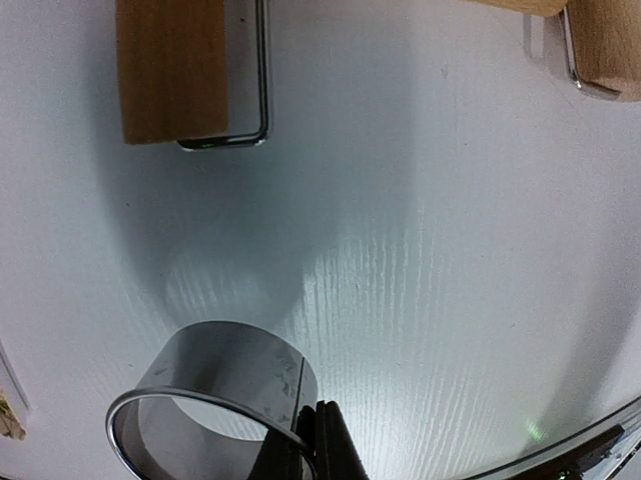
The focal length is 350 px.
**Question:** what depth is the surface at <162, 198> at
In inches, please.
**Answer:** 4.3 inches

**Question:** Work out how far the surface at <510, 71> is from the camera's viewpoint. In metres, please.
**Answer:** 0.101 metres

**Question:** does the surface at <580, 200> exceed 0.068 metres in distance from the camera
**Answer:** yes

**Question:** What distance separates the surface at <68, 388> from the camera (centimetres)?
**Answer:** 14.4 centimetres

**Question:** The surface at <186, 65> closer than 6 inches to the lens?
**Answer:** yes

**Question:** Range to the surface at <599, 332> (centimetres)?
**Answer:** 16.6 centimetres

